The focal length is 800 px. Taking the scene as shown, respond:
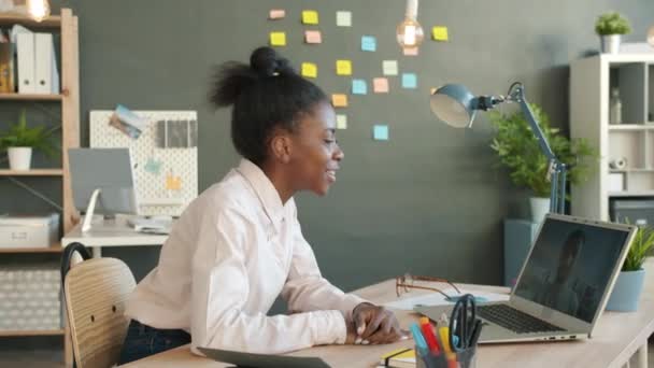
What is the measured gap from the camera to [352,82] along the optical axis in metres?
4.58

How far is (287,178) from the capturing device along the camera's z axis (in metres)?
1.77

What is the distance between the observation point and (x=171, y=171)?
444 centimetres

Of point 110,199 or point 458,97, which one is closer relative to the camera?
point 458,97

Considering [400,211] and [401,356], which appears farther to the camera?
[400,211]

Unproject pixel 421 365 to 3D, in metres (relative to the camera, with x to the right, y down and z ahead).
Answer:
(0.13, 0.26, 1.14)

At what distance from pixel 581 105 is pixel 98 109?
8.86 feet

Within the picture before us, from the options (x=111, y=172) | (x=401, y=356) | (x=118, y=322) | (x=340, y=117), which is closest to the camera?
(x=401, y=356)

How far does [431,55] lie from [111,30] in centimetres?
181

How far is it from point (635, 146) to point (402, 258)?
145 centimetres

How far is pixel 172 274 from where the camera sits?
5.32 ft

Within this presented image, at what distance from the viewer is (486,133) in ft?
15.3

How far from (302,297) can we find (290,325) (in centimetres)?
39

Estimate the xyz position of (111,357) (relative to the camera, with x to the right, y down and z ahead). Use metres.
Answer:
(-0.46, 0.37, 1.72)

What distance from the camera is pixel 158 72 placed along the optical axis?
4.43 meters

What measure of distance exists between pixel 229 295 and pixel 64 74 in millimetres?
3039

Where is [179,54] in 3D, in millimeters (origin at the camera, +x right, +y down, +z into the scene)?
(-819, -718, 4449)

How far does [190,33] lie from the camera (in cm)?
446

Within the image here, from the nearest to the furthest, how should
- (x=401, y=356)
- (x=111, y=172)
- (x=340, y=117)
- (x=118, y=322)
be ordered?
1. (x=401, y=356)
2. (x=118, y=322)
3. (x=111, y=172)
4. (x=340, y=117)

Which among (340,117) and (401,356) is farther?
(340,117)

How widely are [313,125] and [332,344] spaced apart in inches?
19.0

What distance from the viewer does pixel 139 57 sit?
4.41 metres

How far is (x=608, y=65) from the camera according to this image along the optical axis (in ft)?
14.2
